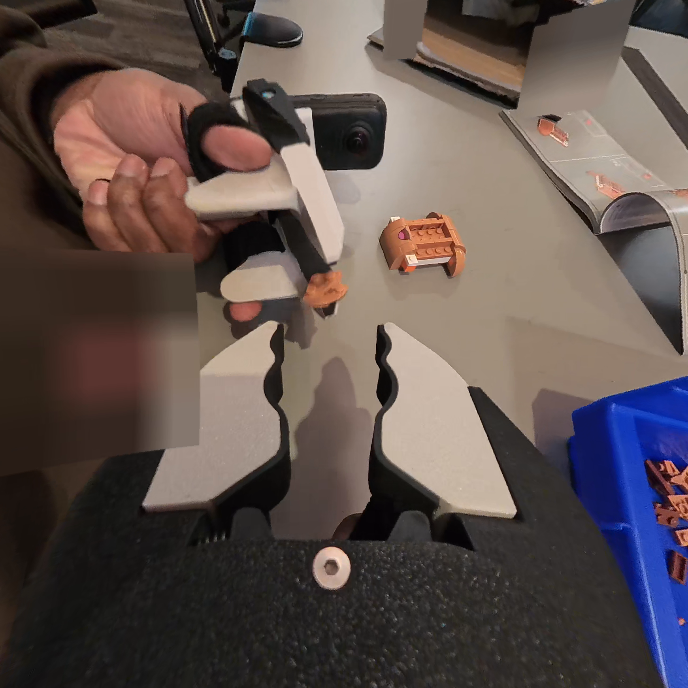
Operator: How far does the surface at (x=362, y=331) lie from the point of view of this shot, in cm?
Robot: 23.3
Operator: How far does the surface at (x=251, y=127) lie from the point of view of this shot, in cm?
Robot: 15.0
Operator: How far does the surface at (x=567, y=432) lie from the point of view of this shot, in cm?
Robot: 22.7
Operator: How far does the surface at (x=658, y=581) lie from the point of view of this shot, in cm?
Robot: 14.4
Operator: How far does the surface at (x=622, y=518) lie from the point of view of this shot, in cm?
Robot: 15.8
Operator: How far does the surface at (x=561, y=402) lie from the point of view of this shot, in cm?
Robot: 23.7
